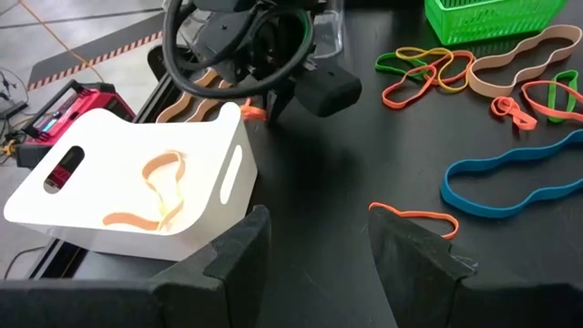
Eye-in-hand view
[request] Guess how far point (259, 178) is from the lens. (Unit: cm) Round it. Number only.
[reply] 32
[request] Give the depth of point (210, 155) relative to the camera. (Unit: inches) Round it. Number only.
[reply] 13
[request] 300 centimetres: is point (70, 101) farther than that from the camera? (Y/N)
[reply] N
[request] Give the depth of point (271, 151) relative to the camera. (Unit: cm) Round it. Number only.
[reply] 34
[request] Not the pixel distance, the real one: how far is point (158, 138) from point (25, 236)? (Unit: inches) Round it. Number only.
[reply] 68
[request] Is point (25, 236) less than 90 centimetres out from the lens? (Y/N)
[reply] N
